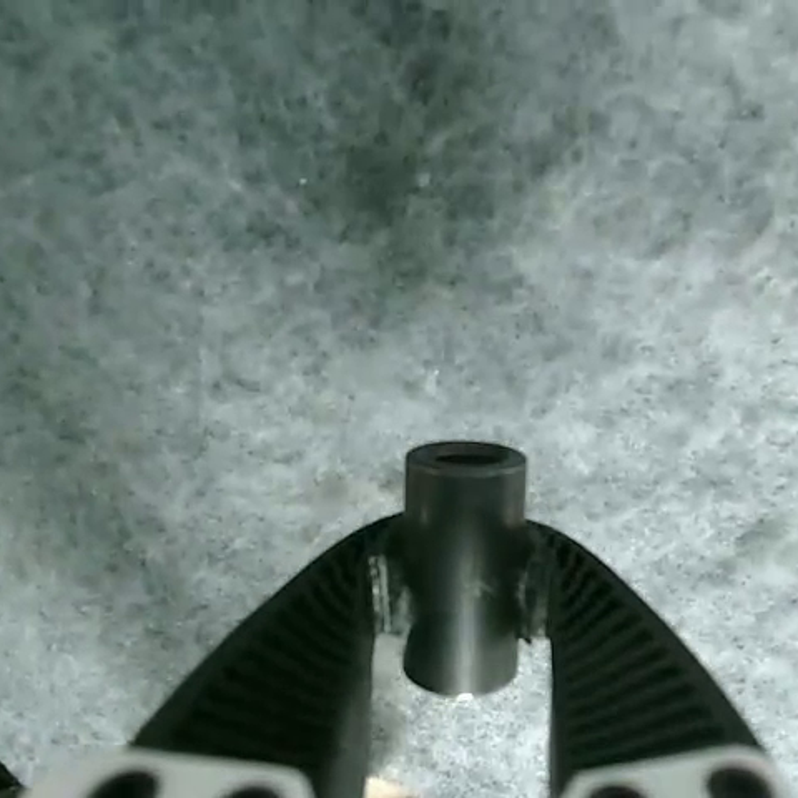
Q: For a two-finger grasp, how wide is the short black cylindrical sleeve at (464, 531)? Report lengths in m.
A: 0.019 metres
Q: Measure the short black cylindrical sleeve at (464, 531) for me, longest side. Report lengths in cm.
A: 3.8 centimetres
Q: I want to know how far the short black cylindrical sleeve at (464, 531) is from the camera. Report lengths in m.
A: 0.109 metres
